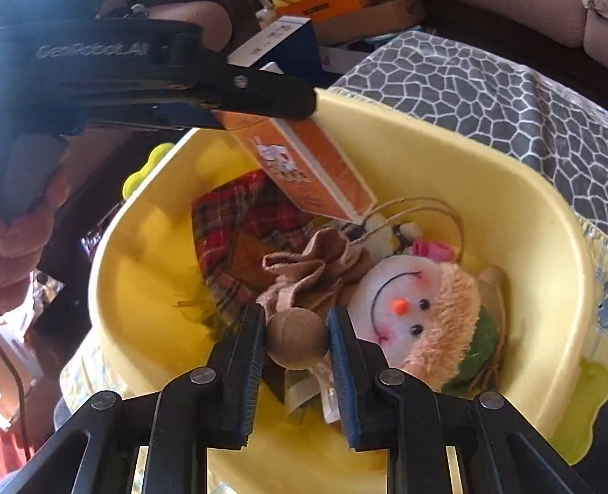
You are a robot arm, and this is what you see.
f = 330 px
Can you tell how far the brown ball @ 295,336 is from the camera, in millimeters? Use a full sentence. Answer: From where the picture was taken, the brown ball @ 295,336 is about 117 mm away.
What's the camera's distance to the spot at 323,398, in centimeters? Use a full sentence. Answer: The camera is separated from the spot at 323,398 by 19.2 cm.
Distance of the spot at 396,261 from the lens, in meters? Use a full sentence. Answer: The camera is separated from the spot at 396,261 by 0.175 m.
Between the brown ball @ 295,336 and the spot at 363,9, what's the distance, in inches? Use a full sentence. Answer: The spot at 363,9 lies at a distance from the brown ball @ 295,336 of about 39.9 in.
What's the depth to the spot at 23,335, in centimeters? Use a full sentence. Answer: Measured from the camera, the spot at 23,335 is 59.6 cm away.
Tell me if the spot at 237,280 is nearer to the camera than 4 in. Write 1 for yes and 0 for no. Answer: 0
